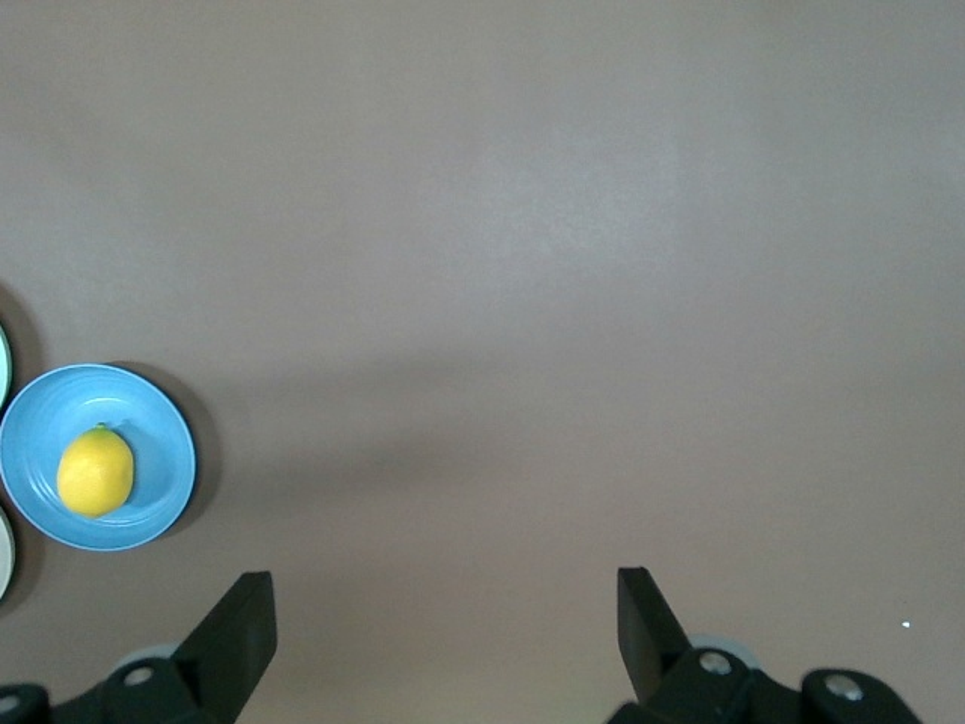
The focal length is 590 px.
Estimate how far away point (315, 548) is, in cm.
63.1
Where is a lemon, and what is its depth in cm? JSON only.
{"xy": [95, 472], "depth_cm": 55.4}
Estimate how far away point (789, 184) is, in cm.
58.2
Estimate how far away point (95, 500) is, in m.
0.559
